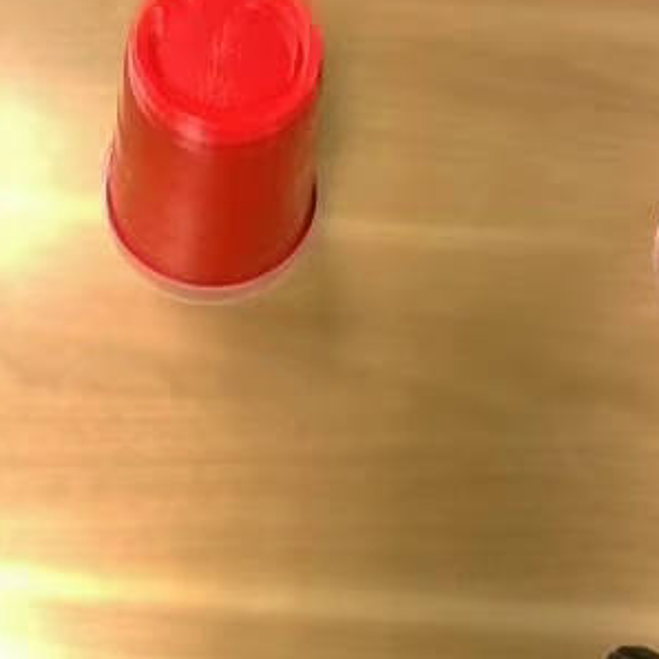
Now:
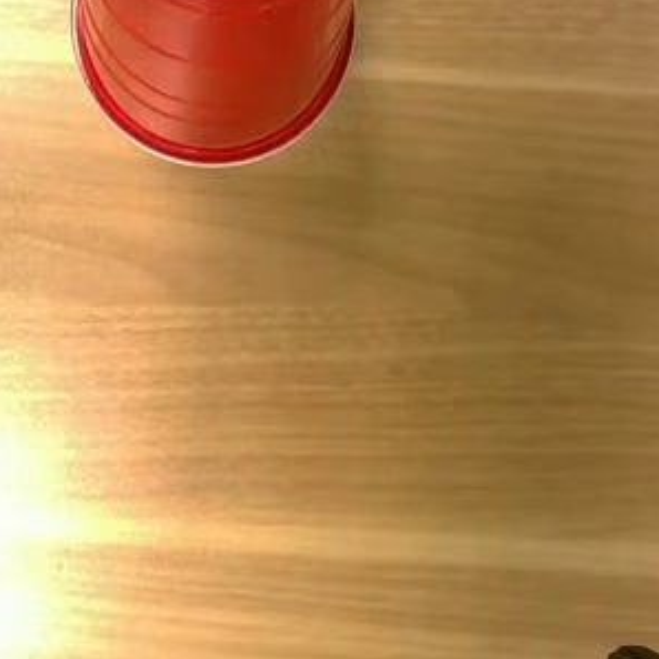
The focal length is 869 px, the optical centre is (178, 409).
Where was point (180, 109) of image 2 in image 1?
[184, 246]
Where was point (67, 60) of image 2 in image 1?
[97, 216]
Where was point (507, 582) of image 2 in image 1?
[464, 640]
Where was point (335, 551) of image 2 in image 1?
[314, 611]
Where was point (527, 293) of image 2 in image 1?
[464, 394]
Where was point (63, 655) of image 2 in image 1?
out of view
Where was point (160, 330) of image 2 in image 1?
[165, 422]
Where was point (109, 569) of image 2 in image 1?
[120, 625]
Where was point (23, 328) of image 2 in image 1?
[54, 418]
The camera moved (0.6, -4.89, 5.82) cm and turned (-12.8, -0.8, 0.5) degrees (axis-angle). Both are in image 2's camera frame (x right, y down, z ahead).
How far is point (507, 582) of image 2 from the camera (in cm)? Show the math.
Match in image 1: (464, 640)
Lens distortion: small
Without the rotation = (464, 640) rotated by (12.8, 0.8, -0.5) degrees = (469, 439)
Shift in y = 439 - 582 = -143 px
Pixels from centre = 439 - 409 = 30 px
Depth = (focal length * move down - pixels from centre * move ahead) / shift = (869 * (-4.89) - 30 * 5.82) / (-143) = (-4249.41 - 174.6) / (-143) = -4424.01 / (-143) = 30.9 cm
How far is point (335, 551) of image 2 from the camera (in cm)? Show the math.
Match in image 1: (314, 611)
Lens distortion: small
Without the rotation = (314, 611) rotated by (12.8, 0.8, -0.5) degrees = (324, 412)
Shift in y = 412 - 551 = -139 px
Pixels from centre = 412 - 409 = 3 px
Depth = (focal length * move down - pixels from centre * move ahead) / shift = (869 * (-4.89) - 3 * 5.82) / (-139) = (-4249.41 - 17.46) / (-139) = -4266.87 / (-139) = 30.7 cm
